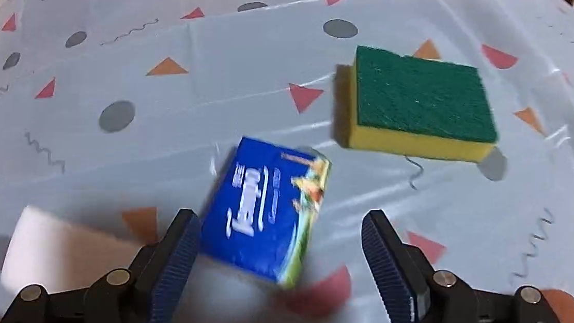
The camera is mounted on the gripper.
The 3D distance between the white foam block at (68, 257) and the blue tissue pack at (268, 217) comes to 114mm.
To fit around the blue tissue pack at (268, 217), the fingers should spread 54mm.
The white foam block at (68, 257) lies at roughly 134mm from the camera.
